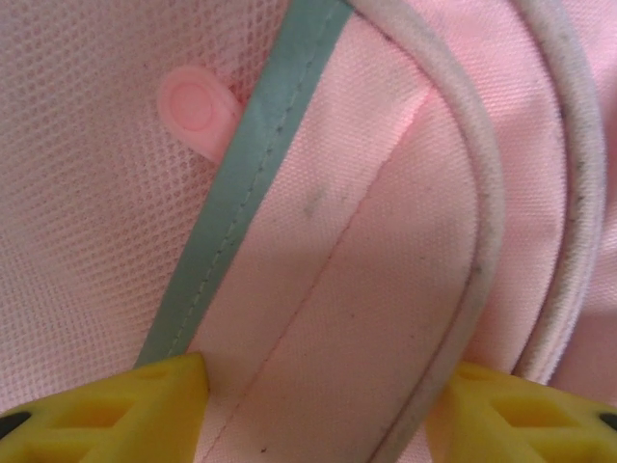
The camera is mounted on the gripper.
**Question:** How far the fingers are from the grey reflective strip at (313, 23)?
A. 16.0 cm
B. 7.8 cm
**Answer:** B

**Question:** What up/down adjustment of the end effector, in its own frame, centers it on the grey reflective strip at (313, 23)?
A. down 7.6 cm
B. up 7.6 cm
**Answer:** B

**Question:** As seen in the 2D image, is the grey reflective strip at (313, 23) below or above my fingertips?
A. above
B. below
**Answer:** A

